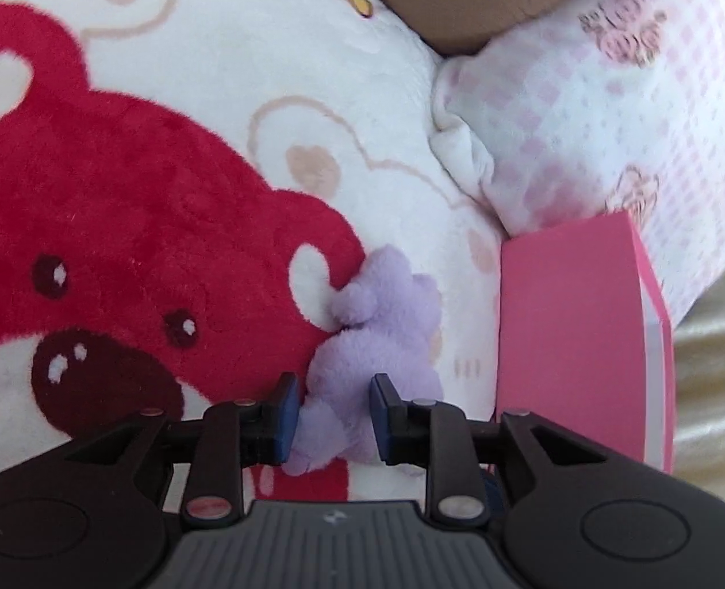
Query: Work out how far the surface at (167,103) is from the camera's viewpoint.
Result: 5.8 inches
Query: is the surface at (265,285) more distant from the lens than the surface at (6,372)
Reply YES or NO.
Result: YES
Query: How far away from the viewer does the surface at (45,228) sit?
Result: 4.3 inches
